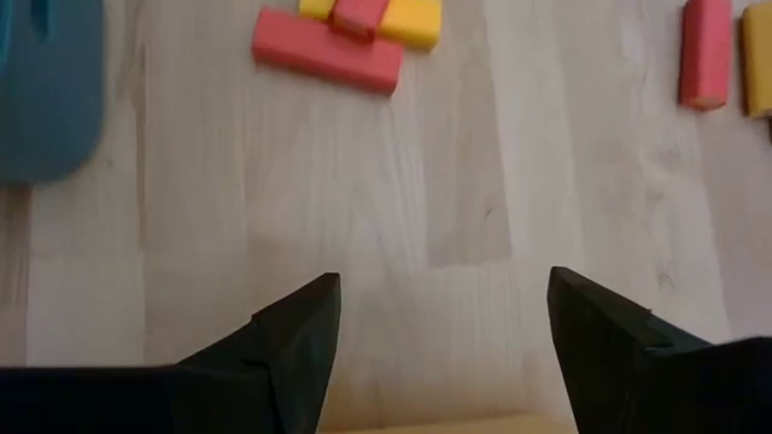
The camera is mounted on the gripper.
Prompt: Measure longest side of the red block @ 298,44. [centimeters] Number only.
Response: 7.3

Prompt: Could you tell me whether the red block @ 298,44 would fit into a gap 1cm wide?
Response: nope

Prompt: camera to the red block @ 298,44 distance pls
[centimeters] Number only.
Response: 19.4

